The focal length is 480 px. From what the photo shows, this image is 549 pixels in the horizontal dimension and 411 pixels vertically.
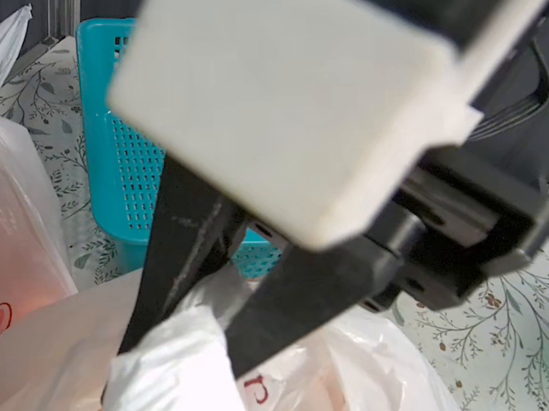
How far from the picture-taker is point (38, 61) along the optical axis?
662 millimetres

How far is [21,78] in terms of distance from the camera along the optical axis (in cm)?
62.5

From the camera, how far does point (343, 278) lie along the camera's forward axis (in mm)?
114

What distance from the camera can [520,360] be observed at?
53.9 cm

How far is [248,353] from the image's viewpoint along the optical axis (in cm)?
12.4

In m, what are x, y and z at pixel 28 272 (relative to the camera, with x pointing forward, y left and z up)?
(0.298, 0.166, -0.042)

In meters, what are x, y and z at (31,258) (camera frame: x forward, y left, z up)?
(0.297, 0.164, -0.033)

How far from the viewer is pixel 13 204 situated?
0.959 feet

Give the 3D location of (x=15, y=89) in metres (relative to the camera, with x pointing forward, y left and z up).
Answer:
(0.603, 0.348, 0.153)

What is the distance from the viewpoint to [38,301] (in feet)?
1.005

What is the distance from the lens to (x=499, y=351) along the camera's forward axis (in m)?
0.539

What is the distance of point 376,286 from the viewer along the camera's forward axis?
0.373 feet
